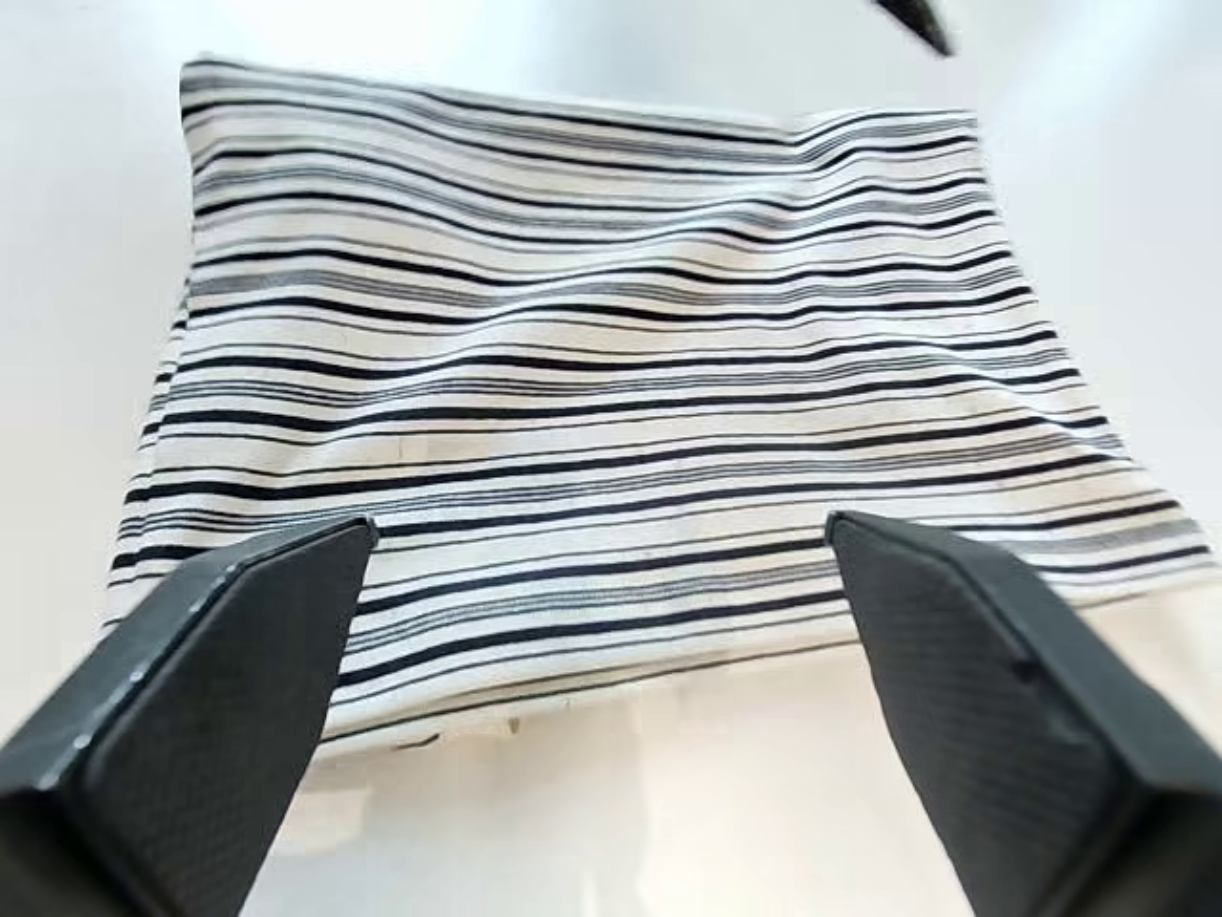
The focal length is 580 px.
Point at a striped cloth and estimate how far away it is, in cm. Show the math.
Location: (596, 348)
Endpoints: (154, 398), (1135, 464)
Size in pixels = √((1135 - 154)² + (464 - 398)²) = 983 px
Real size ≈ 34.7 cm
Depth = focal length × real size / size in pixels = 580 × 34.7 / 983 = 20.5 cm
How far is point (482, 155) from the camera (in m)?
0.226
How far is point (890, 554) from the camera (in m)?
0.083
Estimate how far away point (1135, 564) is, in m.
0.212
